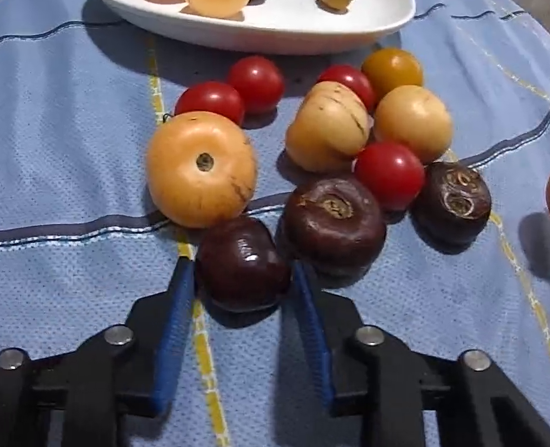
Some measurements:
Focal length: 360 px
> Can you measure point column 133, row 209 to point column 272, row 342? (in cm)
That's roughly 7.6 cm.
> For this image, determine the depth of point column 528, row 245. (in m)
It's 0.166 m away.
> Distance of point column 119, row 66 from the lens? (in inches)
I'd estimate 7.2 in.
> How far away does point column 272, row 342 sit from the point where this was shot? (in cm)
Its depth is about 12.4 cm.
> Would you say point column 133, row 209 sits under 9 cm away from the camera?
No
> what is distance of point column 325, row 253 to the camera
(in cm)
It's roughly 12.8 cm from the lens.
